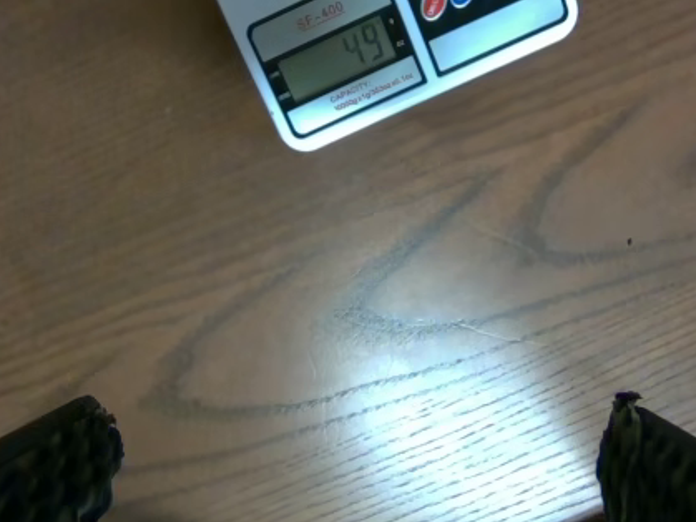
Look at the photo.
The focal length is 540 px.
> Give me the signed offset of the display from the camera along each of the axes x right, y down, z forward, in cm.
(-0.5, -9.0, 24.9)
